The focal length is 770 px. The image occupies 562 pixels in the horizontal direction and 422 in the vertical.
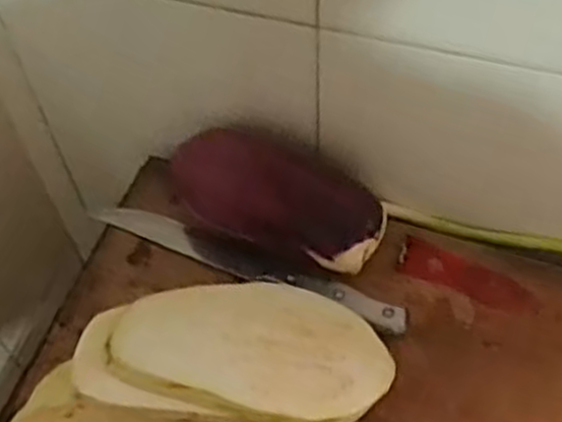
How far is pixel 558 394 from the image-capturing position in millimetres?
505

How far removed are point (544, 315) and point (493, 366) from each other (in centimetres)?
5.4

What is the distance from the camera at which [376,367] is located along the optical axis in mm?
494

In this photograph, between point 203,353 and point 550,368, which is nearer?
point 203,353

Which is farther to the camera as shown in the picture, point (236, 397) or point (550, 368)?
point (550, 368)

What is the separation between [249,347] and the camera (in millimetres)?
472

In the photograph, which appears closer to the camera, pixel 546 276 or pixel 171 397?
pixel 171 397

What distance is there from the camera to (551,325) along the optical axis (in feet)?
1.74

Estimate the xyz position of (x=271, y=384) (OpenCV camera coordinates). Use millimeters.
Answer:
(-6, 105, 466)

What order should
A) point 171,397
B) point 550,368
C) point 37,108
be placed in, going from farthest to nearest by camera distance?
point 37,108 → point 550,368 → point 171,397

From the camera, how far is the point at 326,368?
484 millimetres

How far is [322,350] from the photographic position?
489 millimetres

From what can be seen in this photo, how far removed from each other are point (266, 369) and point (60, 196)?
0.36 metres

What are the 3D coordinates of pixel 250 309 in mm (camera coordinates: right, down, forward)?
(-19, 62, 485)

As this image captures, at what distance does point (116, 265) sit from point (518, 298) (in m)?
0.29

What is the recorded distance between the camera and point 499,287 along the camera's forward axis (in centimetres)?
54.7

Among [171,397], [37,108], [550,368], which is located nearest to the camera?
[171,397]

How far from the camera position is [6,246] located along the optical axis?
79.1 centimetres

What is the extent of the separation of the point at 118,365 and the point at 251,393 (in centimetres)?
8.0

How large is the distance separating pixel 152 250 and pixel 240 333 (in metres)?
0.14

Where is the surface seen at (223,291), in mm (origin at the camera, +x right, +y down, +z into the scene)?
(-37, 51, 488)

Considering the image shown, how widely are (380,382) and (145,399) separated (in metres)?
0.15

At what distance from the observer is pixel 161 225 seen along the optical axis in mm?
604
